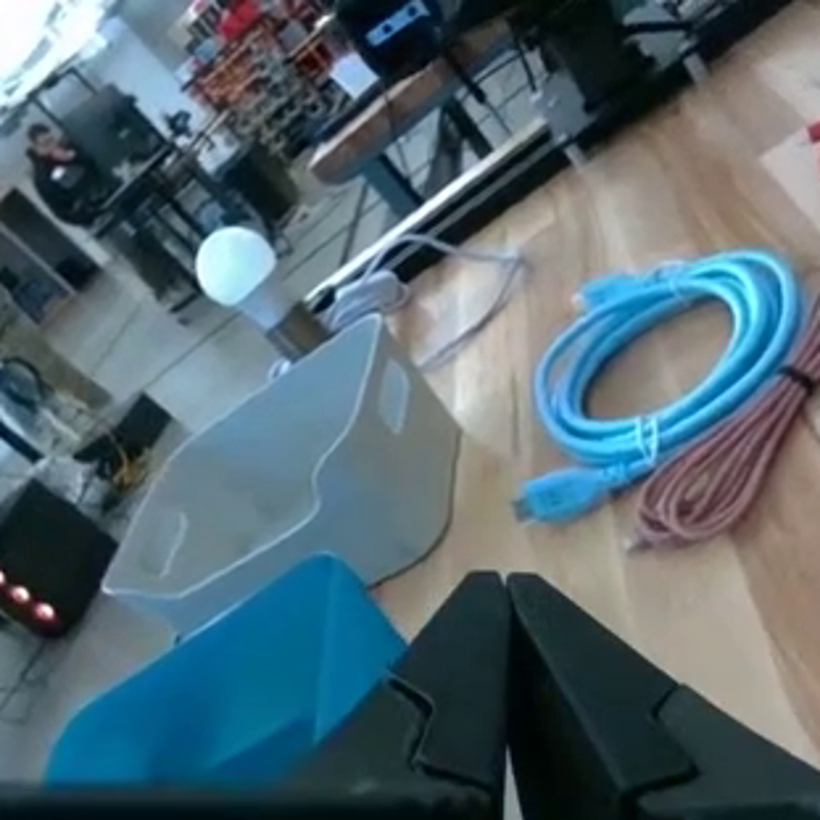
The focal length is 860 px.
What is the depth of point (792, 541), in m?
0.297
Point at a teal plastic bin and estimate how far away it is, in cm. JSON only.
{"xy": [235, 702], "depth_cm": 41.4}
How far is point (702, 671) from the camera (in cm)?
28.5
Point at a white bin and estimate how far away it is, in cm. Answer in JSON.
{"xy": [270, 507], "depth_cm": 58.8}
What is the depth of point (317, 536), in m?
0.430
